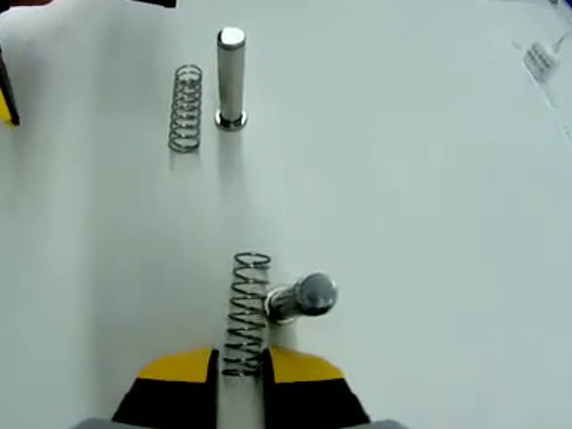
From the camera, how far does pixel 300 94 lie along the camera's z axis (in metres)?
0.175

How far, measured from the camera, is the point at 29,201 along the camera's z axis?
126 millimetres

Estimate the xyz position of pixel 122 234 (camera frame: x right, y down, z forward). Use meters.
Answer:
(-0.074, 0.010, 0.131)

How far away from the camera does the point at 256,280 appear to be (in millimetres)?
135

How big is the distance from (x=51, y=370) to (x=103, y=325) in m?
0.038

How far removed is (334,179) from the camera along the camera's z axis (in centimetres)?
15.8

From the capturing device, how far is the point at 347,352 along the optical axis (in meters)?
0.130

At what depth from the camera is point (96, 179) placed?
0.137 meters

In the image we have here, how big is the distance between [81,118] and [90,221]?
0.218ft

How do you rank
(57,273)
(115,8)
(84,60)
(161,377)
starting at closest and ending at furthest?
(161,377) < (57,273) < (84,60) < (115,8)

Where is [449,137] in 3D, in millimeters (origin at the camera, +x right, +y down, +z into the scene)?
(109, -49, 184)

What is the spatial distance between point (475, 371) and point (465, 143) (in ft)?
0.466

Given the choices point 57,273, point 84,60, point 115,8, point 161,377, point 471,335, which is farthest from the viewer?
point 115,8

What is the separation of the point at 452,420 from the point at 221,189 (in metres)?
0.174

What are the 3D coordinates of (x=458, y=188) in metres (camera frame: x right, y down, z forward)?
(0.105, -0.014, 0.171)

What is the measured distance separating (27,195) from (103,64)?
99 mm

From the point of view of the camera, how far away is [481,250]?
0.160 m

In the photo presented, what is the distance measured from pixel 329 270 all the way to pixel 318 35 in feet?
0.535

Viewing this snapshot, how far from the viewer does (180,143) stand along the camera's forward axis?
0.150 metres

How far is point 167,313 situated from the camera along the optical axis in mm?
123

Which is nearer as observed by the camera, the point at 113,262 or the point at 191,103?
the point at 113,262

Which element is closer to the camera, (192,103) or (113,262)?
(113,262)

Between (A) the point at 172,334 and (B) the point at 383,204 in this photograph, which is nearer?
(A) the point at 172,334
